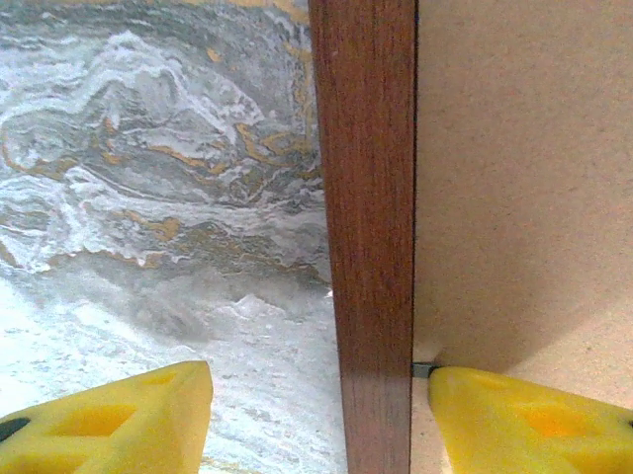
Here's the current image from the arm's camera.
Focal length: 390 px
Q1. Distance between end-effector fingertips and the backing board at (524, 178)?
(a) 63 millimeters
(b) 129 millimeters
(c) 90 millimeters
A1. (a)

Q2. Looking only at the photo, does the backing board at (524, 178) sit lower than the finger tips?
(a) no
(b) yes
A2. (a)

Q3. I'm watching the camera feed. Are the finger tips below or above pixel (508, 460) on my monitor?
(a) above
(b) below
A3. (a)

